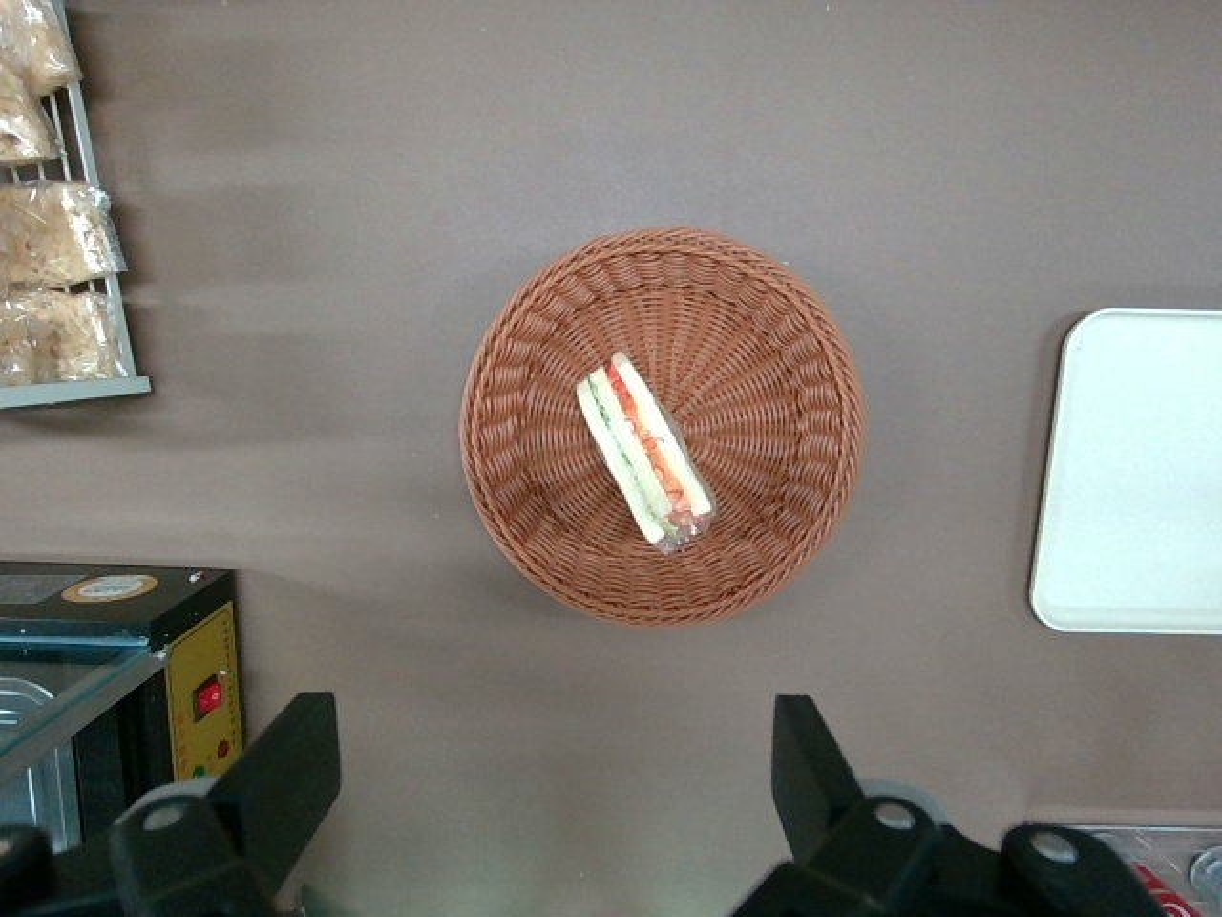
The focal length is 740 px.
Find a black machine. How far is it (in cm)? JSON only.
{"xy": [115, 669], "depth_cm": 47.1}
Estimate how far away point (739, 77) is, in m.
0.547
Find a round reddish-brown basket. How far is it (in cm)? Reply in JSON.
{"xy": [526, 497], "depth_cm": 58.2}
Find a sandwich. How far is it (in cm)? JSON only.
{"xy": [648, 457], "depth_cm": 50.2}
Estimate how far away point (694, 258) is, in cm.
52.5
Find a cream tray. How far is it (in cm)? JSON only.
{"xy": [1146, 480], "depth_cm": 60.0}
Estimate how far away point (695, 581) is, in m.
0.587
